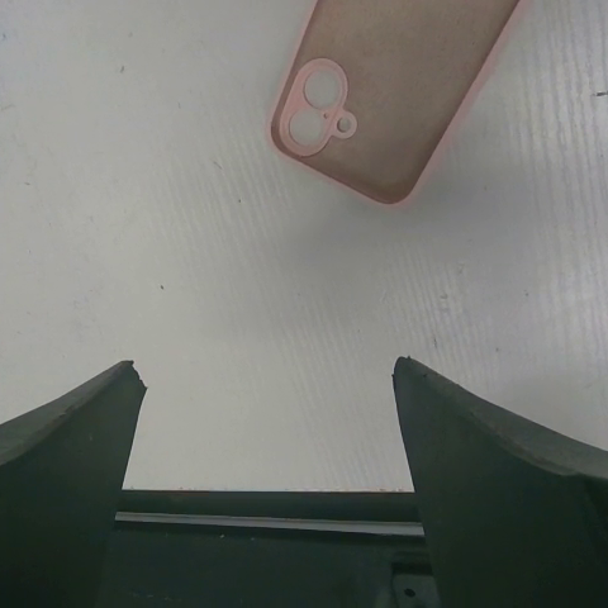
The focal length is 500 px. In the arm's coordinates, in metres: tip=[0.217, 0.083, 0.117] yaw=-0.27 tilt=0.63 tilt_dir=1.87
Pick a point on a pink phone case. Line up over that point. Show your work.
Pink phone case: pixel (386, 72)
Where the gripper would land: (349, 273)
Offset right in the image ≈ 0.013 m
Offset up in the image ≈ 0.090 m
Image right, in the arm's axes = (cos(yaw), sin(yaw)) = (cos(-0.27), sin(-0.27)) = (0.964, -0.267)
Image up, in the arm's axes = (-sin(yaw), cos(yaw)) = (0.267, 0.964)
Move = offset right * image right + offset up * image up = 0.013 * (0.964, -0.267) + 0.090 * (0.267, 0.964) = (0.037, 0.083) m
New position = tip + move = (0.217, 0.083) + (0.037, 0.083) = (0.254, 0.166) m
Length of the move = sqrt(0.037^2 + 0.083^2) = 0.091 m
Lined up before the move (within 0.02 m)? 0.091 >= 0.02, so no
